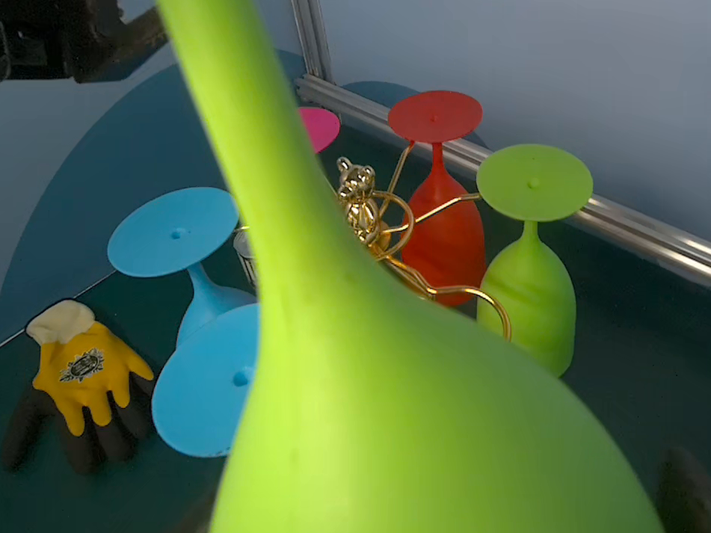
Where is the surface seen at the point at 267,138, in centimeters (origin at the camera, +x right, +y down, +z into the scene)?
(-1.0, -1.5, 6.3)

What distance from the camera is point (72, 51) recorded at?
0.216 meters

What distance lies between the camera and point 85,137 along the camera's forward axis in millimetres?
747

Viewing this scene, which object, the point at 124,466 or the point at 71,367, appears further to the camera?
the point at 71,367

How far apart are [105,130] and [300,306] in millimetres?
793

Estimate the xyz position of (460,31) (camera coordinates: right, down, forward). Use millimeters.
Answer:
(145, -308, 652)

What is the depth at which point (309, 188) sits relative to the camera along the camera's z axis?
2.58 inches

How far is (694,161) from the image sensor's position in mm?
510

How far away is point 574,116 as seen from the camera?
59.4 centimetres

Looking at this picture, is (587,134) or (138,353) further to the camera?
(138,353)

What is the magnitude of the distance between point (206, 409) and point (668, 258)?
1.773ft

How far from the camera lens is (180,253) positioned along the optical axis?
32.4 centimetres

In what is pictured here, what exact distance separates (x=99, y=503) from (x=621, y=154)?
663mm

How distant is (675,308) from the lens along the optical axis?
57.0 centimetres

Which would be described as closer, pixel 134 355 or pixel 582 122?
pixel 582 122

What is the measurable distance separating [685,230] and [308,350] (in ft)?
2.154

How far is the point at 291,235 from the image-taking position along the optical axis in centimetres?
6.5

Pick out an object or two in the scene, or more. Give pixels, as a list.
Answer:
- rack (358, 195)
